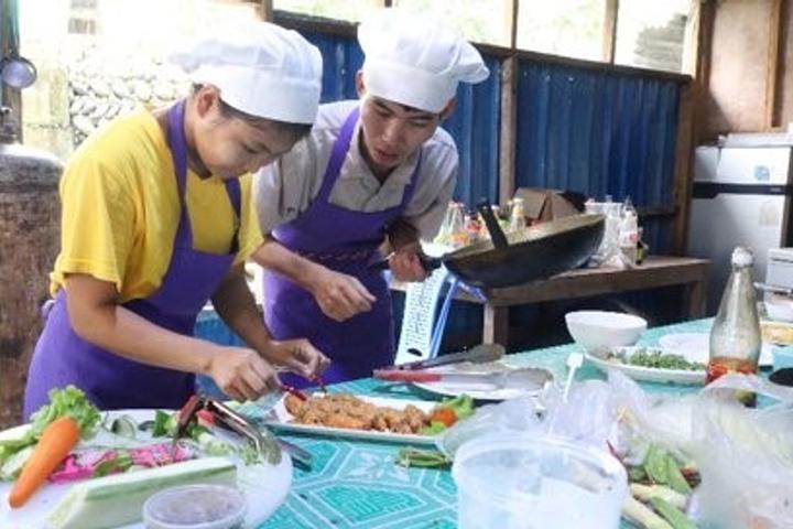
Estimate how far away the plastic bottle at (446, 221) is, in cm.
425.0
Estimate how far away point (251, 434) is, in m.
1.176
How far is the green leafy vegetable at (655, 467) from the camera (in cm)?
113.2
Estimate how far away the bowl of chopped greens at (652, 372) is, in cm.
172.7
